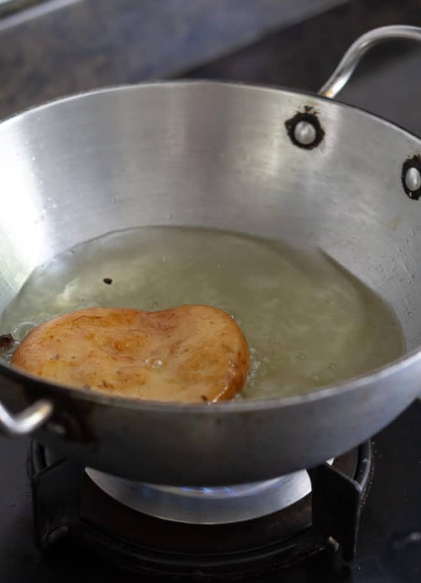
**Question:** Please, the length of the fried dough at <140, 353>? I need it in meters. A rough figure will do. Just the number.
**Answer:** 0.11

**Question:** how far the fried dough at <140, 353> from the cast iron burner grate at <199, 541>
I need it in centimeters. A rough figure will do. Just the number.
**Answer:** 9

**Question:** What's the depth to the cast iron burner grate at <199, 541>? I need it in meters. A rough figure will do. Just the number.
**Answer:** 0.54

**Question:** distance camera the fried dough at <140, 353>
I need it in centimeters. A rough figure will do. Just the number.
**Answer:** 57

